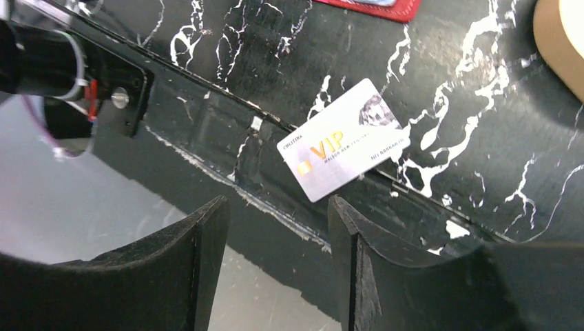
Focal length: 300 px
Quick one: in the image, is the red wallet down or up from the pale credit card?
up
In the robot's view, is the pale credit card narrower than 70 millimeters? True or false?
true
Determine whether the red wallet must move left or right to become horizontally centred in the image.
left
